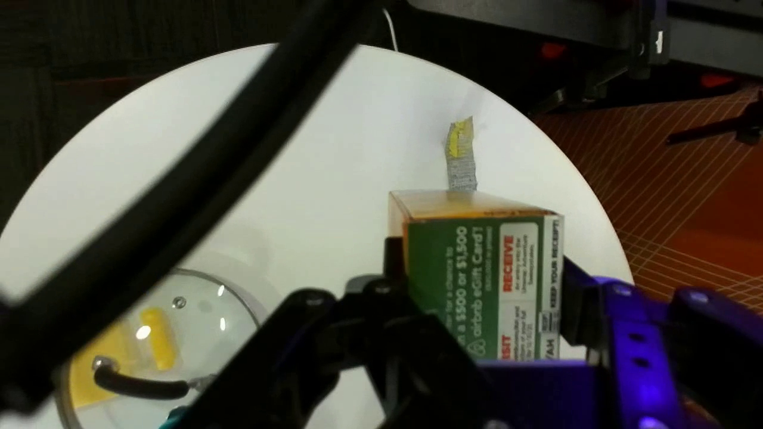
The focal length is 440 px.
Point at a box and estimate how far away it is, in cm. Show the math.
Position in the image: (480, 239)
Endpoints: (407, 272), (561, 278)
Span in the image = sqrt((561 - 407)**2 + (278 - 272)**2) = 154 px
Physical span ~ 4.8 cm
Distance = focal length * physical span / span in the image = 440 * 4.8 / 154 = 13.7 cm
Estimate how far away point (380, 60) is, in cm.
39.3
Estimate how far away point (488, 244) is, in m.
0.13
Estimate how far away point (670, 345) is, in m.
0.12
